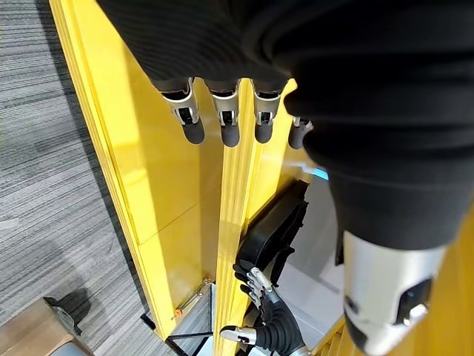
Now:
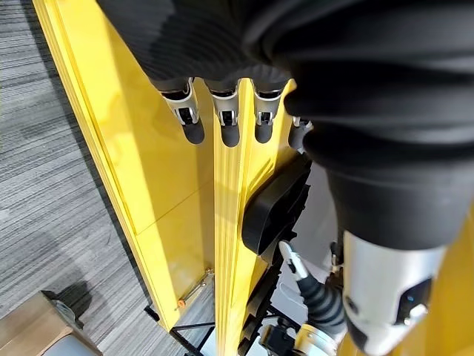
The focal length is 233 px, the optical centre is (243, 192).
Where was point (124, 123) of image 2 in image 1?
[135, 140]
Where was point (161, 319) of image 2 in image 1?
[158, 327]
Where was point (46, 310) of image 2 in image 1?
[47, 317]
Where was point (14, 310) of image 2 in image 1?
[16, 316]
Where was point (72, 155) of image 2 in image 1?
[81, 167]
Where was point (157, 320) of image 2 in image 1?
[153, 328]
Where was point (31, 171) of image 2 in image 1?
[42, 182]
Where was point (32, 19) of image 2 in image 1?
[52, 41]
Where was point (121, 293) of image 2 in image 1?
[119, 300]
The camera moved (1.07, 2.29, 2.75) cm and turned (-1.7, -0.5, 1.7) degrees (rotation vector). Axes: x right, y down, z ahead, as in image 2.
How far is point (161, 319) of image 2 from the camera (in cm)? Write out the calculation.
Same point in image 1: (158, 327)
Lens distortion: small
Corrected for the turn = (158, 327) rotated by (1.7, 0.5, -1.7) degrees = (166, 320)
Parallax in x = 166 - 161 = 5 px, too small to triangulate
Depth ~ 109.2 cm
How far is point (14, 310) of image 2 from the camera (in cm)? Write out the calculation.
Same point in image 1: (16, 316)
Lens distortion: small
Corrected for the turn = (16, 316) rotated by (1.7, 0.5, -1.7) degrees = (27, 313)
Parallax in x = 27 - 14 = 13 px
Pixels from centre = 27 - 243 = -216 px
Depth = (focal length * move right - pixels from centre * move ahead) / parallax = (233 * 1.07 - (-216) * 2.75) / 13 = (249.31 - (-594)) / 13 = 843.31 / 13 = 64.9 cm
